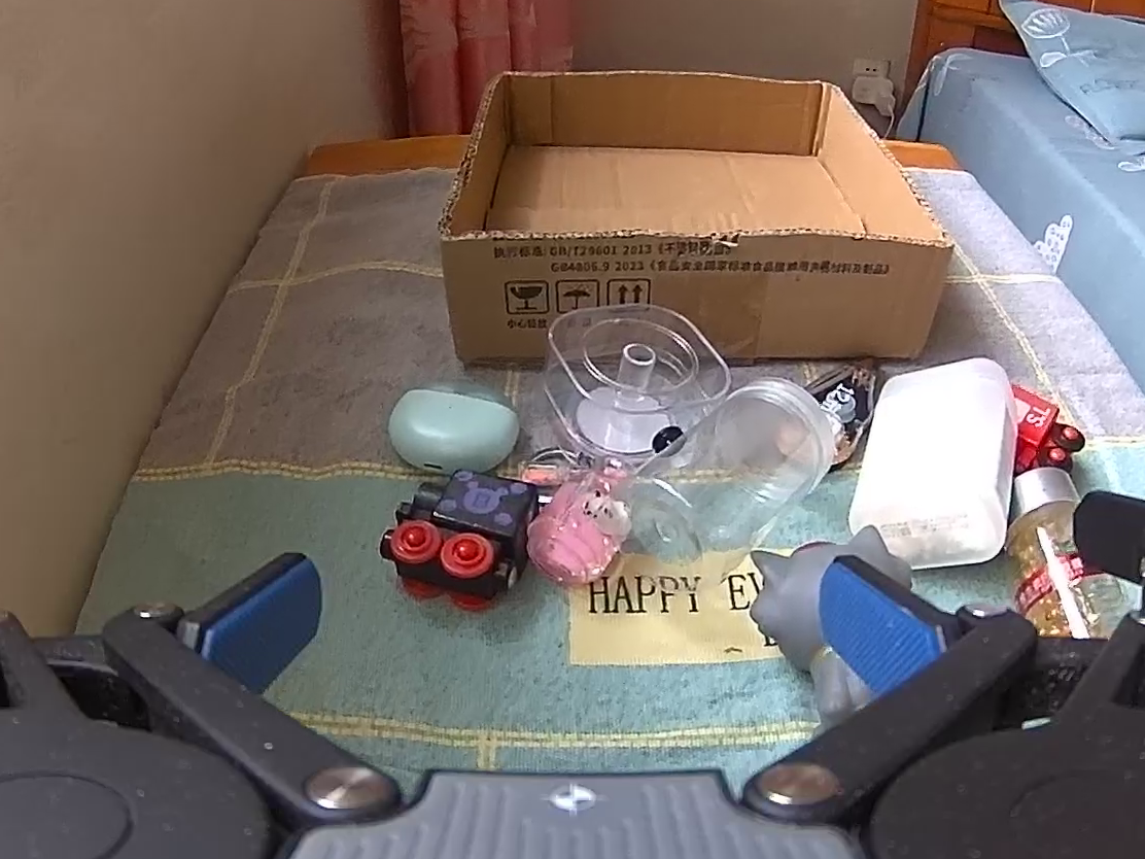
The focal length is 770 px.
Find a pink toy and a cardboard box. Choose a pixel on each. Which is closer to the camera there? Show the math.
Pink toy: at (578, 536), depth ≈ 29.3 cm
Cardboard box: at (749, 206), depth ≈ 50.0 cm
Depths: 29.3 < 50.0
Closer to the camera: pink toy
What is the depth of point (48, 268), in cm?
28.0
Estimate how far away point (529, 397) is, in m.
0.384
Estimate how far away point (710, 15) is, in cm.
143.7
